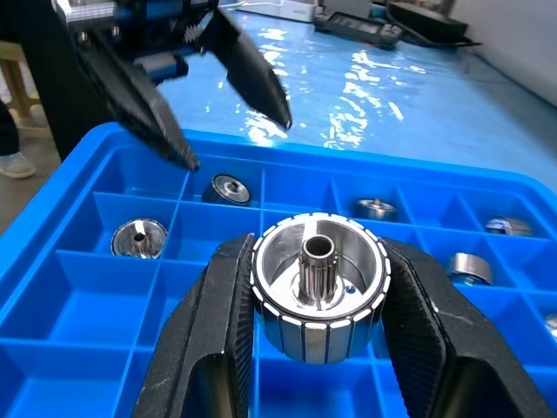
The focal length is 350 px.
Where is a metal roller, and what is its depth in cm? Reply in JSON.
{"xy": [322, 269], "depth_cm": 7.7}
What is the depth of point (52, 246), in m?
0.18
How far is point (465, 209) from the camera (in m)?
0.27
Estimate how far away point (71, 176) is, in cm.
20.6
